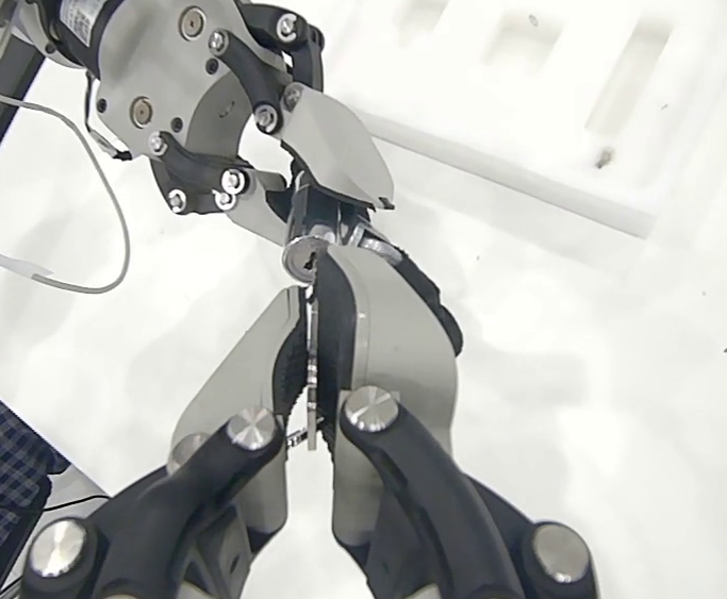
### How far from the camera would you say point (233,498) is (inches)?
Approximately 3.1 in.

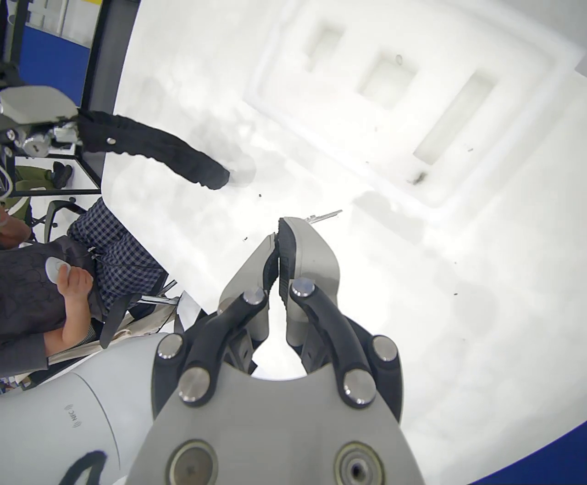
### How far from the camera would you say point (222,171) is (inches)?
Approximately 12.2 in.

